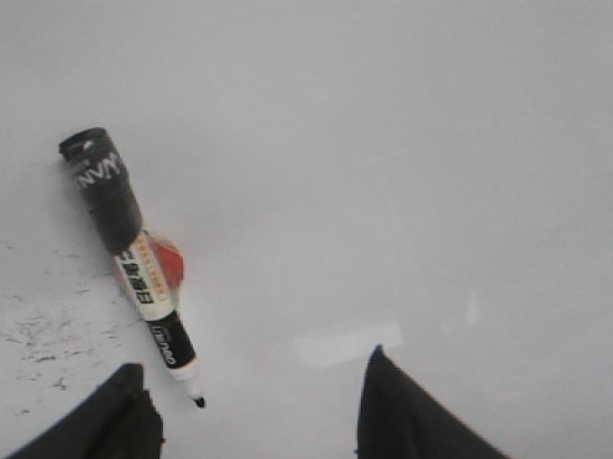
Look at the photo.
A gripper closing on the marker at pixel [131, 262] needs an opening of about 0.7in.
The estimated depth of the marker at pixel [131, 262] from the camera is 9.9in.
